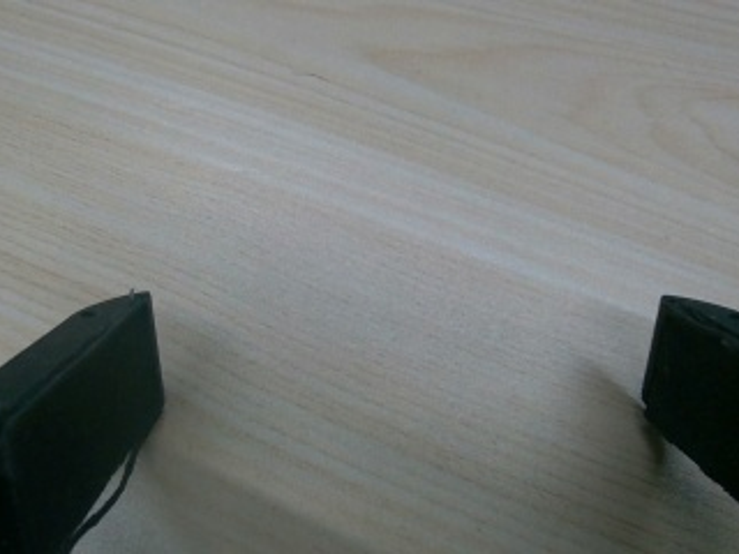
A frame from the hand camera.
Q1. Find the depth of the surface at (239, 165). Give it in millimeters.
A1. 123mm

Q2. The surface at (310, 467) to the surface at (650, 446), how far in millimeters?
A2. 64mm

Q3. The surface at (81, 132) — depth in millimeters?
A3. 125mm

